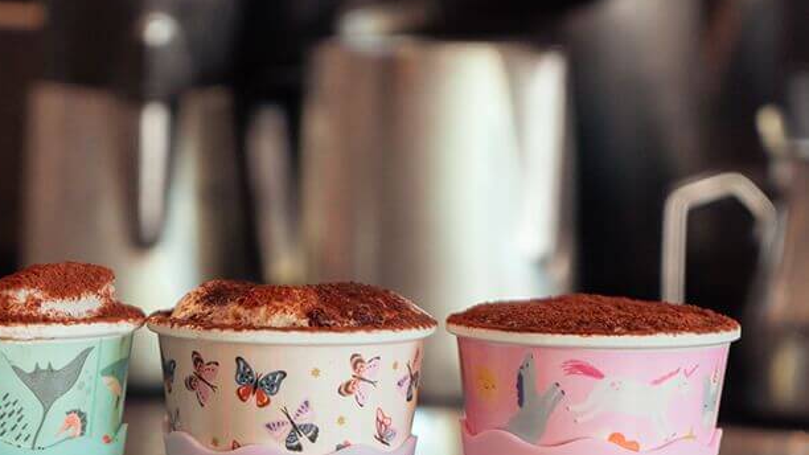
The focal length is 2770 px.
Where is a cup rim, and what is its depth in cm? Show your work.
Pixel: (598, 339)
Edges: (447, 328), (738, 339)
Apparent size = √((738 - 447)² + (339 - 328)²) = 291 px
True size ≈ 6.7 cm
Depth = focal length × true size / apparent size = 2770 × 6.7 / 291 = 63.8 cm
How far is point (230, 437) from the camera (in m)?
0.645
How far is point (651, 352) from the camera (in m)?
0.636
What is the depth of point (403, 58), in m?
0.965
